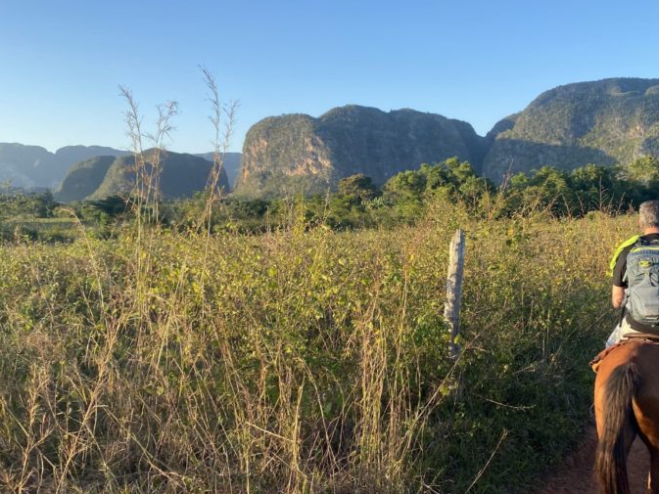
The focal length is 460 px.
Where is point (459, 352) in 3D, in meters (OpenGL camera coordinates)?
(1.05, -0.85, -3.63)

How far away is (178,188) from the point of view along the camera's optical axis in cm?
1201

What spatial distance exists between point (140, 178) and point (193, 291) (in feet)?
2.99

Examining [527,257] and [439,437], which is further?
[527,257]

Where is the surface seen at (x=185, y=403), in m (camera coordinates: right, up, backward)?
(-0.96, -1.05, -3.22)

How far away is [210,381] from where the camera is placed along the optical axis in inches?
127

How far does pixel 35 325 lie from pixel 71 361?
0.52 m

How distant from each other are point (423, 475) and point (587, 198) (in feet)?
85.2

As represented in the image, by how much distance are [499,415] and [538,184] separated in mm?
26233

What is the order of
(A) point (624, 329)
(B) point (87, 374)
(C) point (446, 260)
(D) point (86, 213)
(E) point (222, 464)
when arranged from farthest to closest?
(D) point (86, 213)
(C) point (446, 260)
(B) point (87, 374)
(A) point (624, 329)
(E) point (222, 464)

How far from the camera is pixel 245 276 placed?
12.1 feet

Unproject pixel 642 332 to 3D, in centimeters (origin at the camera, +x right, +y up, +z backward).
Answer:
(216, -59, -301)

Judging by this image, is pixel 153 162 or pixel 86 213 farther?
pixel 86 213

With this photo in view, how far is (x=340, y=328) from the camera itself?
3.64 meters

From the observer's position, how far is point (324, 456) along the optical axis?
2.87 meters

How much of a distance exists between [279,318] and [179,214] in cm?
265

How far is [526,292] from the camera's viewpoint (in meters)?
4.88

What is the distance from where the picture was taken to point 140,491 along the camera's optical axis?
271 cm

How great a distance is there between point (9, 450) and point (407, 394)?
273 cm

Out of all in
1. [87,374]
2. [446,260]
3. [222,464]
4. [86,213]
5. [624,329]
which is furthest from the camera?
[86,213]

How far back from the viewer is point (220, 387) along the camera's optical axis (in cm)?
326

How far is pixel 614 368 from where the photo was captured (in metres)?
2.59

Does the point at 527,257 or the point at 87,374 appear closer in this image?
the point at 87,374
